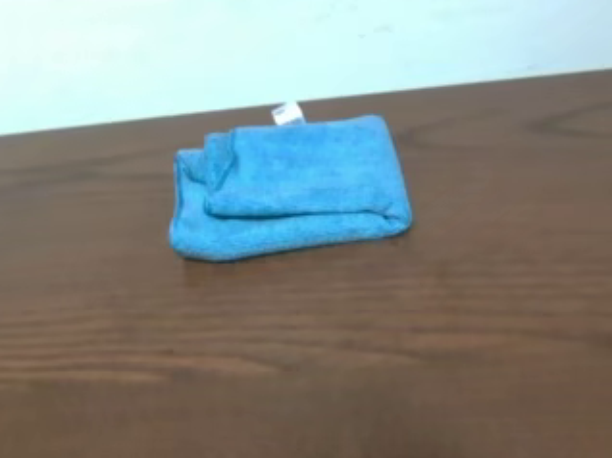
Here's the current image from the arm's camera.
[request] The cloth at pixel (285,187): how wide?
[reply] ~15.5 centimeters
[request] Can you estimate how far the cloth at pixel (285,187) is from the small white tag at pixel (285,112)?
[reply] ~10.6 centimeters
[request] what is distance of the small white tag at pixel (285,112) to the camera
[reply] ~49.9 centimeters
